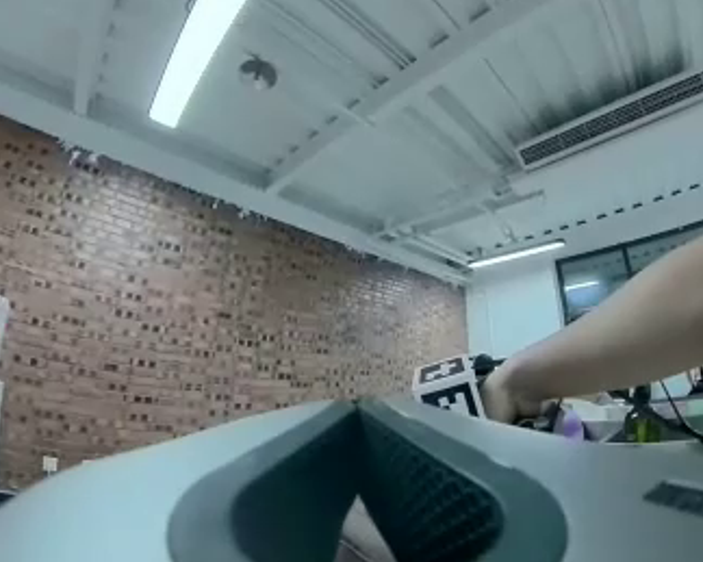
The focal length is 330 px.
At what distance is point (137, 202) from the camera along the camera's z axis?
2.745 meters

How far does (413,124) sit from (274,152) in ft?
5.173

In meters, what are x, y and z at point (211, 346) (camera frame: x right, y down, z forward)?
(-1.362, 0.659, 3.091)

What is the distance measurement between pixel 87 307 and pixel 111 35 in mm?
2276

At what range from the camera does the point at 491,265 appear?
5.572 meters

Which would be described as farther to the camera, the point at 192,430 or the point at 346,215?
the point at 346,215

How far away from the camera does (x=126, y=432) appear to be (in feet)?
8.051

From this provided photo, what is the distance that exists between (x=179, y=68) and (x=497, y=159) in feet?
10.229

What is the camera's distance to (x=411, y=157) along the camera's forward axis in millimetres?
3247

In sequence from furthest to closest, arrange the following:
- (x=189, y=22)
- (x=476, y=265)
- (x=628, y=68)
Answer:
(x=476, y=265) → (x=628, y=68) → (x=189, y=22)

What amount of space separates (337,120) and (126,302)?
2559mm

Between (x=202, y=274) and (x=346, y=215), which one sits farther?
(x=346, y=215)

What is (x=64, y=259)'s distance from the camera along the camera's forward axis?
7.444ft

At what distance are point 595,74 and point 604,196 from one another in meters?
2.262

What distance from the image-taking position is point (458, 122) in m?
2.679

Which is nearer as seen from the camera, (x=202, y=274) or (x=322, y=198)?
(x=202, y=274)

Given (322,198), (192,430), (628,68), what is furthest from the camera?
(322,198)

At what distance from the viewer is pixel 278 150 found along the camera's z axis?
3.374 metres

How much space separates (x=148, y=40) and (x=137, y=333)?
248.9 centimetres

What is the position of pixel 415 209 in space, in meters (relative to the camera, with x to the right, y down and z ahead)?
(0.856, -0.949, 4.208)

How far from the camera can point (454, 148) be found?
318.3cm

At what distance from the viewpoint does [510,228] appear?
4511 millimetres

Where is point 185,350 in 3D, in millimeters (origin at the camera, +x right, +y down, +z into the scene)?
(-1550, 681, 2916)
